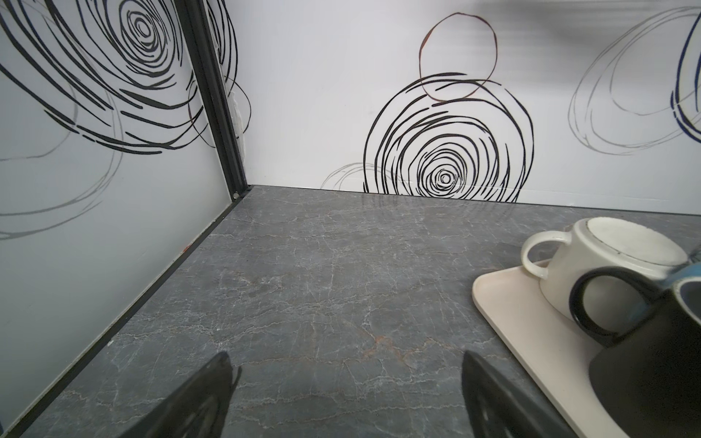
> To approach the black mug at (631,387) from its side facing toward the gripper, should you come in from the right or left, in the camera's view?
Left.
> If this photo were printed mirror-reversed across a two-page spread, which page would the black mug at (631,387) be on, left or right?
Left.
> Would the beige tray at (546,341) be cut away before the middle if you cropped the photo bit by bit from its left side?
No.
